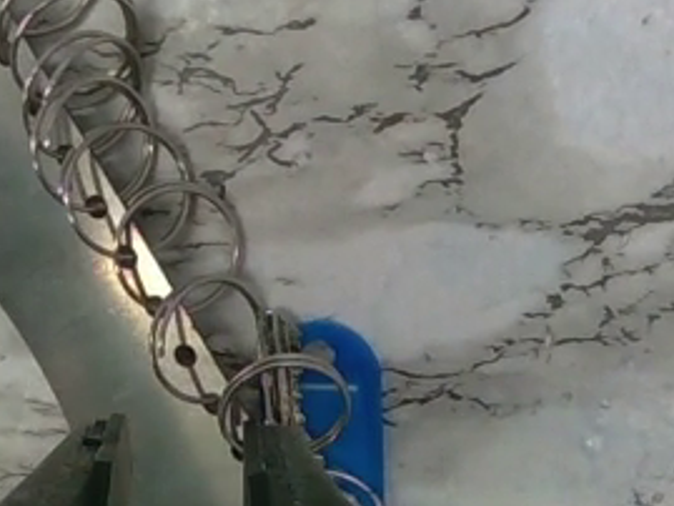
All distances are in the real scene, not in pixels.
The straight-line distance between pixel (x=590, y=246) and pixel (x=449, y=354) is 0.029 meters.
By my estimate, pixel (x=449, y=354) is 0.174 meters from the camera.
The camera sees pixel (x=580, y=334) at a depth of 0.171 meters.
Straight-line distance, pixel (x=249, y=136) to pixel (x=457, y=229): 0.039 meters.
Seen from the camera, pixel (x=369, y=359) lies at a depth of 0.175 meters.
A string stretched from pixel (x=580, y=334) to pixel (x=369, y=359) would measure 0.036 meters.
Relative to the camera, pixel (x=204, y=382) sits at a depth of 0.172 meters.
